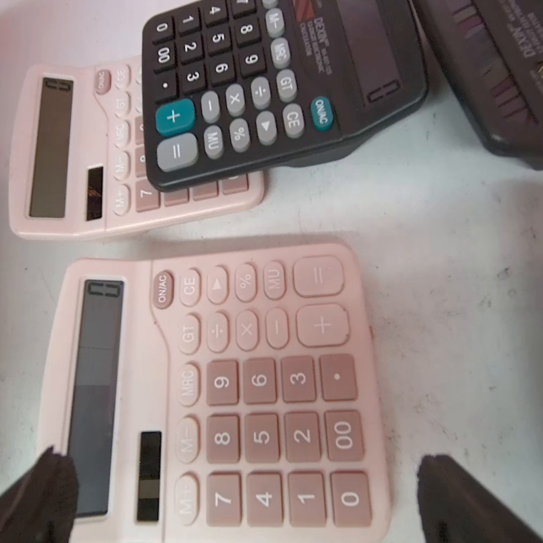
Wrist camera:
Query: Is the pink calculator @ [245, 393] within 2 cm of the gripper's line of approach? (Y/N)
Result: N
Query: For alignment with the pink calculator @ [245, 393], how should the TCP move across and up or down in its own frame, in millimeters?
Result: left by 5 mm, then down by 39 mm
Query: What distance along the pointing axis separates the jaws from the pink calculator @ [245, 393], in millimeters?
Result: 67 mm
